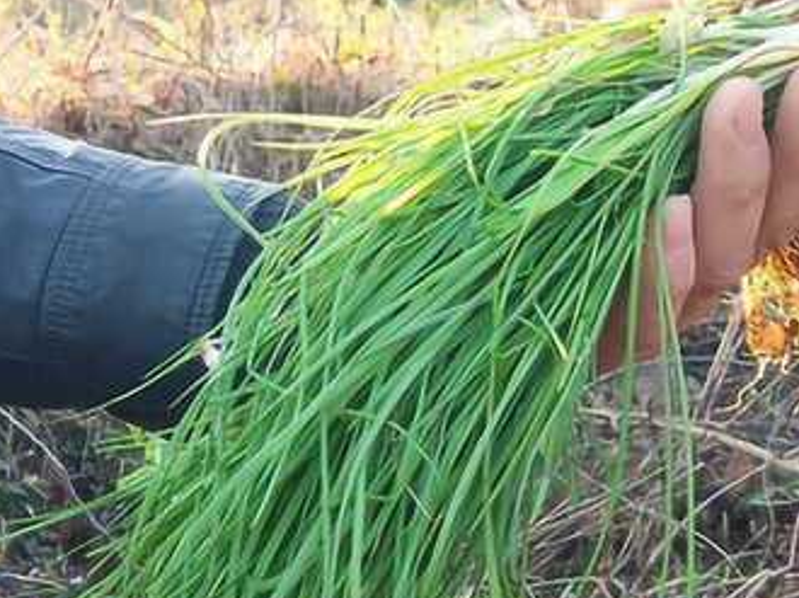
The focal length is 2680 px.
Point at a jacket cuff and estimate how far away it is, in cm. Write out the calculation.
Location: (148, 277)
Opposite edges: (110, 407), (197, 170)
Span in the image = sqrt((197 - 110)**2 + (407 - 170)**2) = 252 px
Actual span ~ 10.5 cm
Depth = focal length * actual span / span in the image = 2680 * 10.5 / 252 = 111.7 cm
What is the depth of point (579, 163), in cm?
101.4
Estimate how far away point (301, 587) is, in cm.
94.9
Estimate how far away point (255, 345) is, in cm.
99.5
